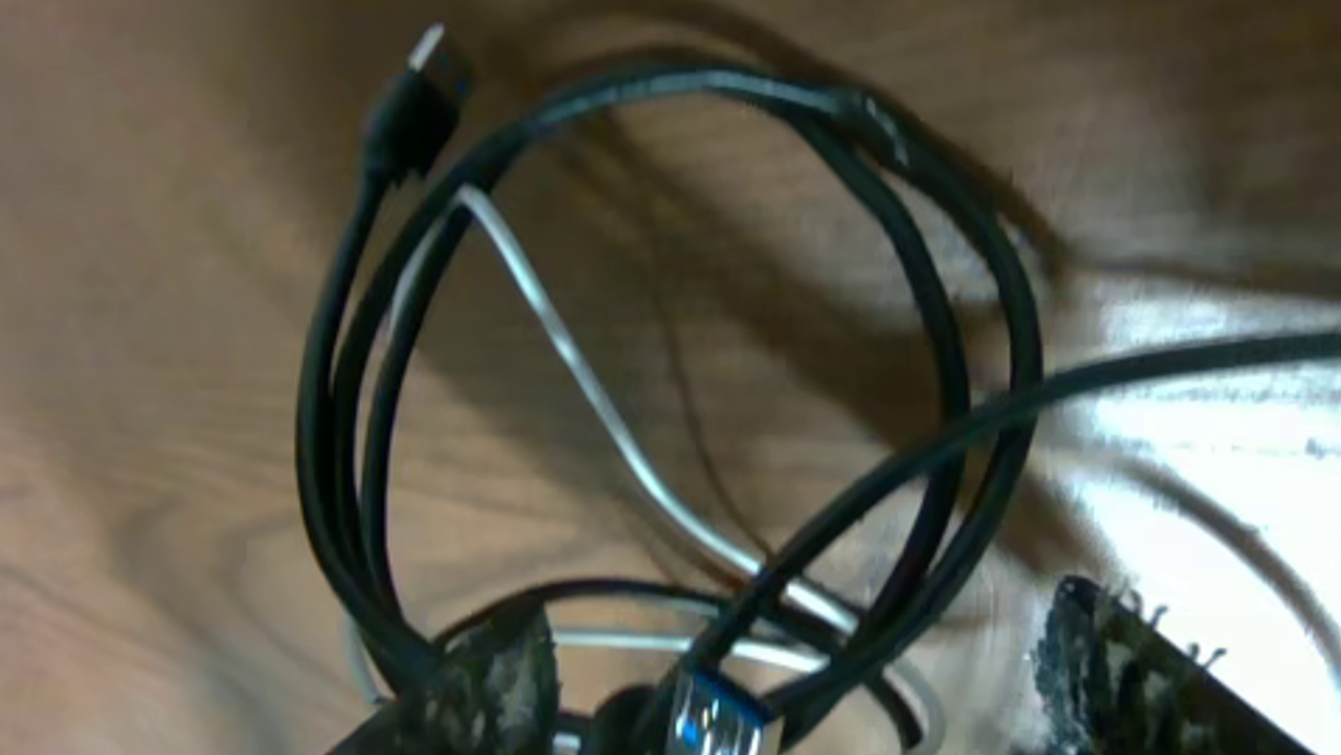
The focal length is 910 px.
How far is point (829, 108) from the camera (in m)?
0.14
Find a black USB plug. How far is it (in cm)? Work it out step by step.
Position in the image: (413, 119)
Edges: (377, 175), (459, 51)
Size in pixels = sqrt((459 - 377)**2 + (175 - 51)**2) = 149 px
Real size ~ 3.0 cm
Distance = focal length * real size / size in pixels = 910 * 3.0 / 149 = 18.3 cm
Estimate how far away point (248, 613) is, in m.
0.33
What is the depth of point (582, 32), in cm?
16.9
